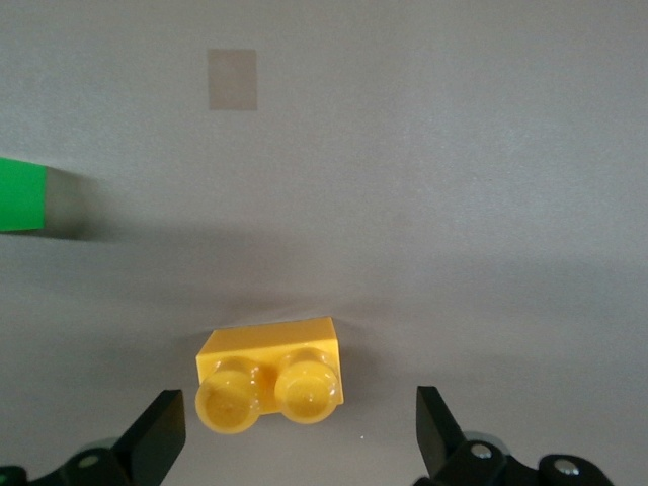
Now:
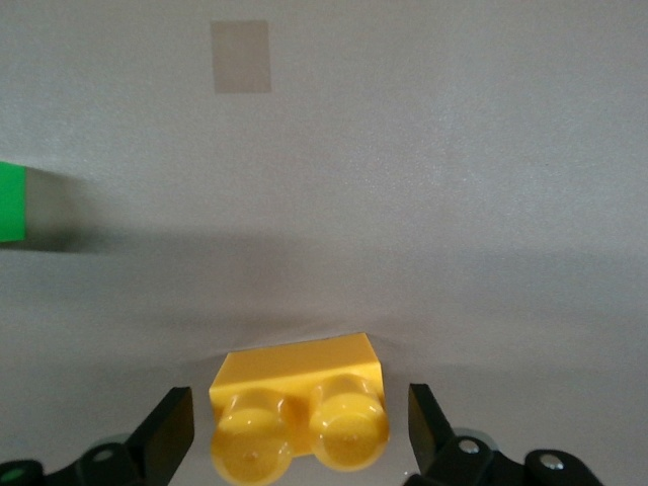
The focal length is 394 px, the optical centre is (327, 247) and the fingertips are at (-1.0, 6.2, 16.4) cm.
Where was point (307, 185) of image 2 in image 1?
[285, 190]
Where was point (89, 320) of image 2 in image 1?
[96, 298]
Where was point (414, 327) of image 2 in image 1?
[373, 314]
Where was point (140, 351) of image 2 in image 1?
[138, 326]
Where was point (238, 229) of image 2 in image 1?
[225, 225]
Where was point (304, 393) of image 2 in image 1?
[273, 361]
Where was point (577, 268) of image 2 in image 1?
[513, 268]
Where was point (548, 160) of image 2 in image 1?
[491, 176]
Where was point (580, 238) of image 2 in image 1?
[517, 243]
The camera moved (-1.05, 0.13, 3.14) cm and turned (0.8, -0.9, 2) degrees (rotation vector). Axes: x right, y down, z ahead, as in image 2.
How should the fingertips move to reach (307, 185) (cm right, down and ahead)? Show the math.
Same point in image 1: (285, 190)
Lens distortion: small
With the camera's turn undone = (285, 190) rotated by (-0.8, 0.9, -2) degrees = (289, 197)
Disparity in x = 289 - 307 = -18 px
Pixels from centre = 289 - 327 = -38 px
Depth = (focal length * move right - pixels from centre * move ahead) / disparity = (394 * (-1.05) - (-38) * 3.14) / (-18) = (-413.7 - (-119.32)) / (-18) = -294.38 / (-18) = 16.4 cm
Right of the camera = (x - centre x) * depth / focal length = (307 - 327) * 16.4 / 394 = -0.8 cm
Down from the camera = (y - centre y) * depth / focal length = (185 - 247) * 16.4 / 394 = -2.6 cm
Offset = (right, down, depth) - fingertips = (-0.8, -2.6, 16.4) - (-1.0, 6.2, 16.4) = (0.2, -8.8, 0.0) cm
If I closed now, would that point be between the fingertips? no
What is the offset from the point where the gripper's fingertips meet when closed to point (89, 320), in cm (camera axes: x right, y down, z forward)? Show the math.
Same point in image 1: (96, 298)
Lens distortion: small
With the camera's turn undone = (96, 298) rotated by (-0.8, 0.9, -2) degrees = (106, 311)
Disparity in x = 106 - 89 = 17 px
Pixels from centre = 106 - 327 = -221 px
Depth = (focal length * move right - pixels from centre * move ahead) / disparity = (394 * (-1.05) - (-221) * 3.14) / 17 = (-413.7 - (-693.94)) / 17 = 280.24 / 17 = 16.5 cm
Right of the camera = (x - centre x) * depth / focal length = (89 - 327) * 16.5 / 394 = -10.0 cm
Down from the camera = (y - centre y) * depth / focal length = (320 - 247) * 16.5 / 394 = 3.1 cm
Offset = (right, down, depth) - fingertips = (-10.0, 3.1, 16.5) - (-1.0, 6.2, 16.4) = (-9.0, -3.1, 0.1) cm
If I closed now, would that point be between the fingertips? no
